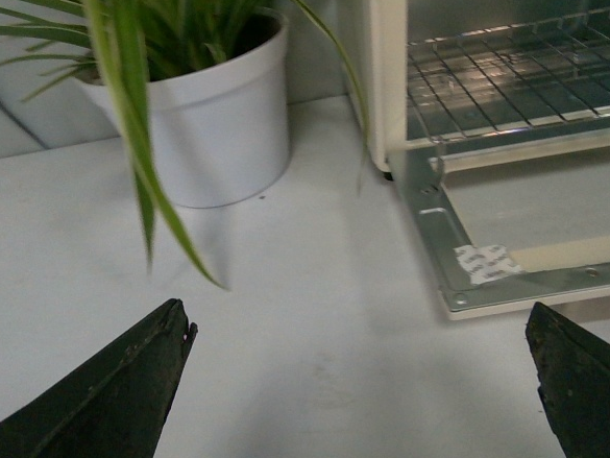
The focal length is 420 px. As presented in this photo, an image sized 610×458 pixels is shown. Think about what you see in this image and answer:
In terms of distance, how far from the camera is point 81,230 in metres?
0.394

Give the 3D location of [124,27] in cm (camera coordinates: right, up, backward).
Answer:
(-10.8, 12.1, -25.2)

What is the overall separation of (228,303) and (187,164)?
0.122 metres

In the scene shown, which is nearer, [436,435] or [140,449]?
[140,449]

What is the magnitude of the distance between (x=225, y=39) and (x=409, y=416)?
30.8 centimetres

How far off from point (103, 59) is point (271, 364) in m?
0.201

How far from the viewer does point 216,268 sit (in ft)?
1.060

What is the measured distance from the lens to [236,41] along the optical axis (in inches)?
15.09

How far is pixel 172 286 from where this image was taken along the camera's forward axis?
316 mm

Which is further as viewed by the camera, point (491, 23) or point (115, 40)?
point (491, 23)

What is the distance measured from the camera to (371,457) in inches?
8.01

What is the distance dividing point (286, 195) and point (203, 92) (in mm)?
123

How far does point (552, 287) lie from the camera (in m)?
0.211

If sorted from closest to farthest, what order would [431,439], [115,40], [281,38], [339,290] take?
[431,439] → [115,40] → [339,290] → [281,38]

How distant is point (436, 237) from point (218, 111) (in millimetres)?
180

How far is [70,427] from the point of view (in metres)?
0.061

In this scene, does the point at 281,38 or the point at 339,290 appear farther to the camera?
the point at 281,38

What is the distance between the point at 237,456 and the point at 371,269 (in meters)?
0.148

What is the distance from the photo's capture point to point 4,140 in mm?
520

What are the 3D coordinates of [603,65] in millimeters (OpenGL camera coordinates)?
(259, 142, -356)

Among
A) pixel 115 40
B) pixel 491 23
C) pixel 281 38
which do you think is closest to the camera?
pixel 115 40

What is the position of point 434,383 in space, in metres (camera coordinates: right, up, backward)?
(0.072, -0.085, -0.227)

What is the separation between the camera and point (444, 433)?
0.206 m
